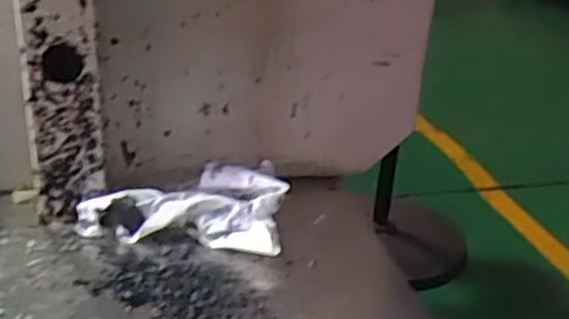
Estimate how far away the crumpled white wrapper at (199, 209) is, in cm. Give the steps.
Edge pixels: (75, 208), (276, 225)
Real span ≈ 11.6 cm
Apparent span = √((276 − 75)² + (225 − 208)²) = 202 px
Focal length ≈ 710 px
Depth = focal length × real span ÷ apparent span = 710 × 11.6 ÷ 202 = 40.8 cm
